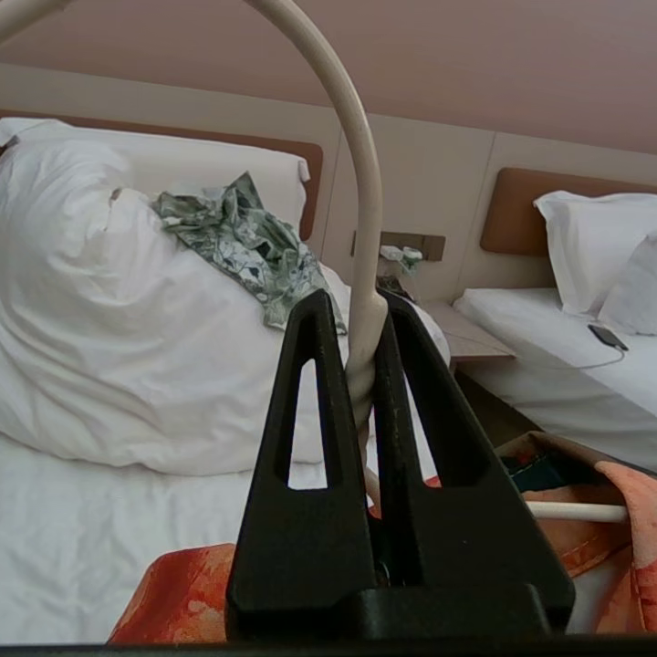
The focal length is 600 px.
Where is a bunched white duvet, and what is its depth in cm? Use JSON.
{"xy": [60, 329], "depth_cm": 91.6}
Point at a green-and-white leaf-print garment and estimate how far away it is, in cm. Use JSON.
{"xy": [248, 242], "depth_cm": 100.6}
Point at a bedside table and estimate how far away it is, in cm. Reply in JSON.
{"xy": [471, 338], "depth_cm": 184.2}
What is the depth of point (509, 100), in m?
1.937
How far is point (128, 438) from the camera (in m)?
0.900
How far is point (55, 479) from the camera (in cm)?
86.7
